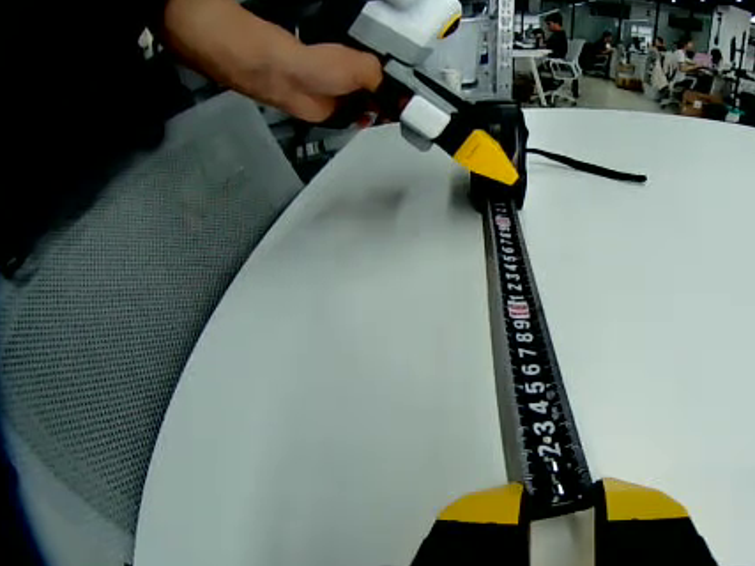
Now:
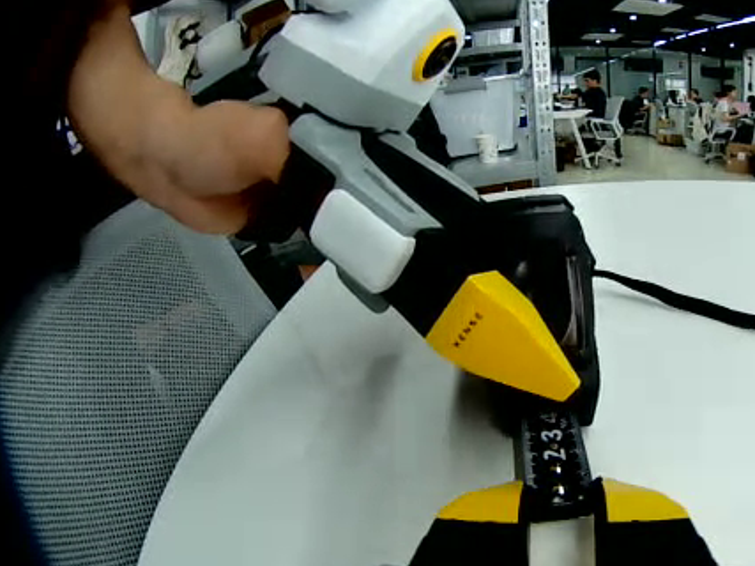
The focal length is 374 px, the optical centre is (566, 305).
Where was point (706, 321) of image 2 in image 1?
[594, 178]
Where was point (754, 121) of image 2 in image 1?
[713, 72]
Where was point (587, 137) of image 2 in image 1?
[546, 76]
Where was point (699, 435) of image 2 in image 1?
[575, 216]
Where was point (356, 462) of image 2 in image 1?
[387, 231]
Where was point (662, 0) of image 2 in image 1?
out of view
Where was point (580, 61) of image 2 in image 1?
[546, 2]
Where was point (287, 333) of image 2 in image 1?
[319, 192]
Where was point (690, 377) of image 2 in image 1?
[576, 197]
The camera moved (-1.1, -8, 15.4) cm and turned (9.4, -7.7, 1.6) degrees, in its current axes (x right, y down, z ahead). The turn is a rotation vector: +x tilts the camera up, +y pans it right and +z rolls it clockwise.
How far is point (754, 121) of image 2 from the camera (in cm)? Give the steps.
In image 1: (713, 72)
Lens distortion: too large to triangulate
Depth by eye ≈ 387.4 cm
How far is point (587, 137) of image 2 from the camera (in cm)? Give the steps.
In image 1: (546, 76)
Lens distortion: too large to triangulate
Depth by eye ≈ 394.5 cm
